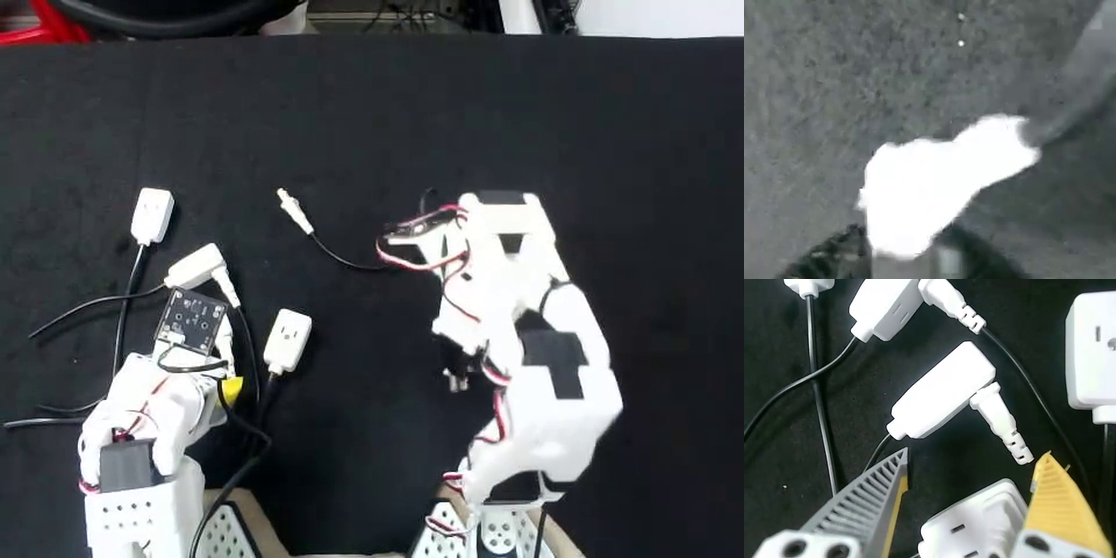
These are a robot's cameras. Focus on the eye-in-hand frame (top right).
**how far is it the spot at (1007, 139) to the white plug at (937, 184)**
2.4 cm

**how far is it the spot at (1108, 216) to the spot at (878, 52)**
6.3 cm

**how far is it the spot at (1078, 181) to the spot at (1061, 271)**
3.5 cm

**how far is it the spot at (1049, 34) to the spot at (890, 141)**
4.7 cm

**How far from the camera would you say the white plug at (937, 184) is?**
The white plug at (937, 184) sits about 13.1 cm away.

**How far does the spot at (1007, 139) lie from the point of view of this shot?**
Maybe 11.5 cm.

